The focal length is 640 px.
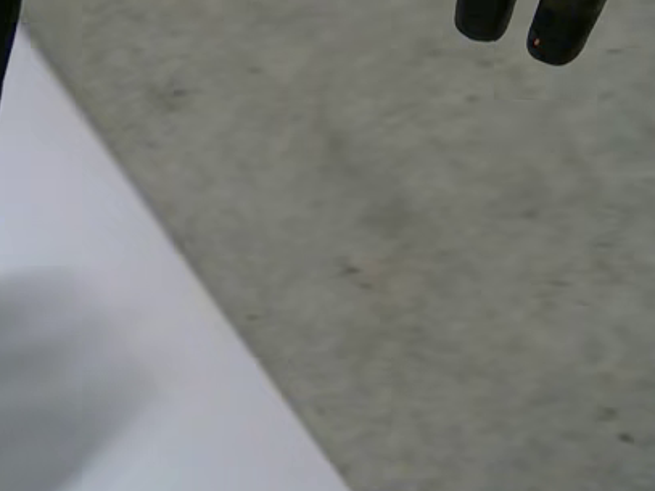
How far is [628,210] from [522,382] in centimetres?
15.6

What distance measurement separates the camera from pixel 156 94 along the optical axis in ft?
1.683

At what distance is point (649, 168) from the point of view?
49.1 cm

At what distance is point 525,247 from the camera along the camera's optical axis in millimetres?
505

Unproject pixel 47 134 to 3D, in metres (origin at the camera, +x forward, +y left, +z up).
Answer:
(0.423, 0.194, 0.077)

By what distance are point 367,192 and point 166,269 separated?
0.553ft

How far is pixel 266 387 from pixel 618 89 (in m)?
0.353

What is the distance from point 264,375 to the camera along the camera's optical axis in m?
0.519

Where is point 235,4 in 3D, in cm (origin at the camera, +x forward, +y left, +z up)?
(49.9, 7.4, 19.4)

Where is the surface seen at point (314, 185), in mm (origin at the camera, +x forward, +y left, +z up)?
(512, 11, 48)

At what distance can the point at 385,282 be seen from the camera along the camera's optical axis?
51.8 centimetres

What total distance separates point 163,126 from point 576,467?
1.421 feet

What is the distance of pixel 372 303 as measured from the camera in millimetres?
521

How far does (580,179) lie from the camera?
0.496 metres

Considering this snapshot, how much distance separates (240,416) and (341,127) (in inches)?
9.15

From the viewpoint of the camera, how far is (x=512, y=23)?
48.4cm

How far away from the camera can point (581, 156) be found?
1.619 ft

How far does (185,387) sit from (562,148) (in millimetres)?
328
